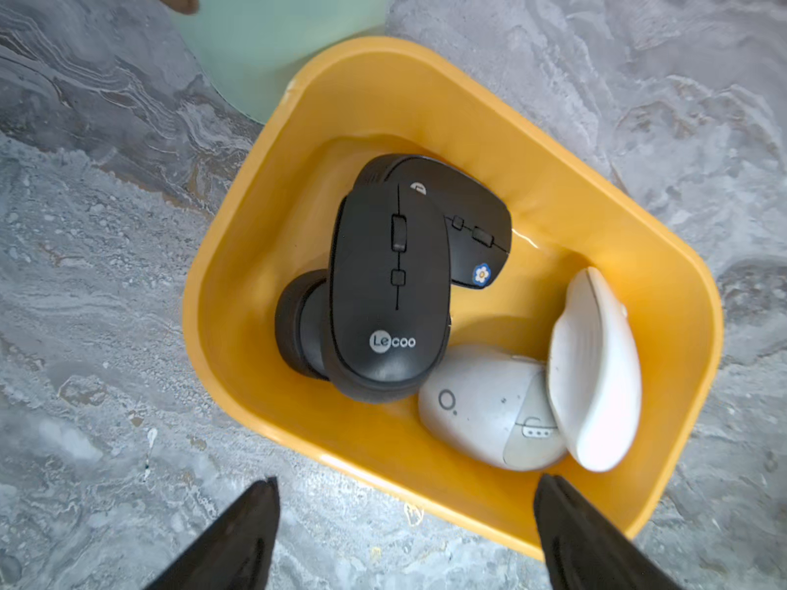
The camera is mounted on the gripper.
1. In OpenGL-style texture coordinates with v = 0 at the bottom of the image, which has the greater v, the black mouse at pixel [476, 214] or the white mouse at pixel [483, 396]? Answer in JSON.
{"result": "the black mouse"}
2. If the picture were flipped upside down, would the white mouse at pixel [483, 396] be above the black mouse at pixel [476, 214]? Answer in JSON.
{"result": "yes"}
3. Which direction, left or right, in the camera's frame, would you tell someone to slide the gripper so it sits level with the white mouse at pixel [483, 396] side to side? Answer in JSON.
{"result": "right"}
